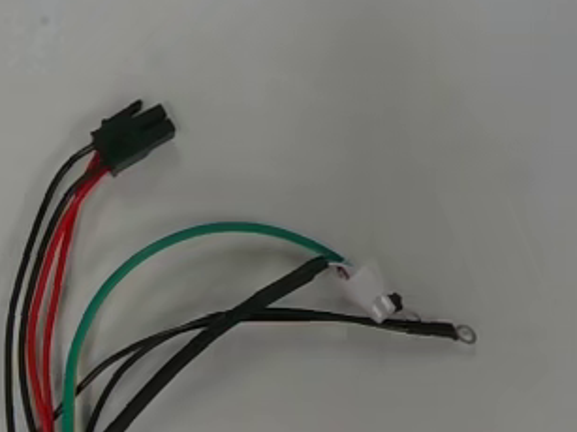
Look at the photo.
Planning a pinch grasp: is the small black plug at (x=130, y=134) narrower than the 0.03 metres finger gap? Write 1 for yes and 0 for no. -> 1
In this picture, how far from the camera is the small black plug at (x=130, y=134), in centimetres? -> 23.1 centimetres.
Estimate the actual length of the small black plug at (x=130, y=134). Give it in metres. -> 0.025 metres.
